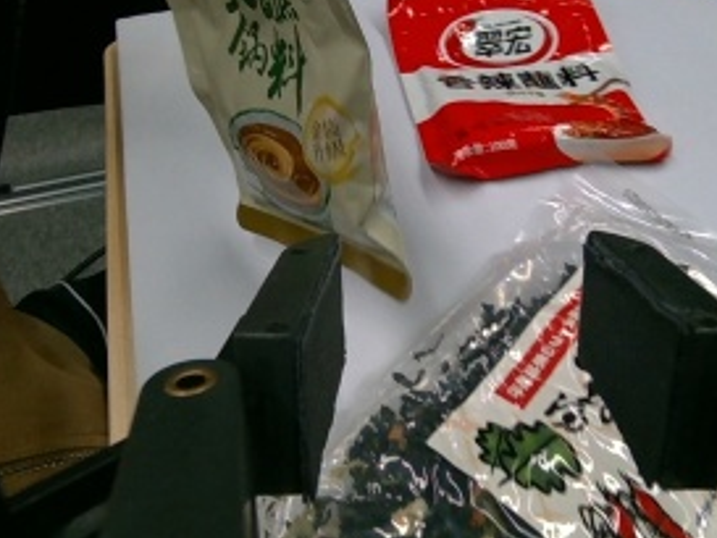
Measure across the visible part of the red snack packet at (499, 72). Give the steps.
True size ≈ 15.4 cm
Edges: (402, 85), (615, 57)
Apparent size = √((615 - 402)² + (85 - 57)²) = 215 px
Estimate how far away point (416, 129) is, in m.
0.363
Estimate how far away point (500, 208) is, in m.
0.317
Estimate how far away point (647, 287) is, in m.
0.080
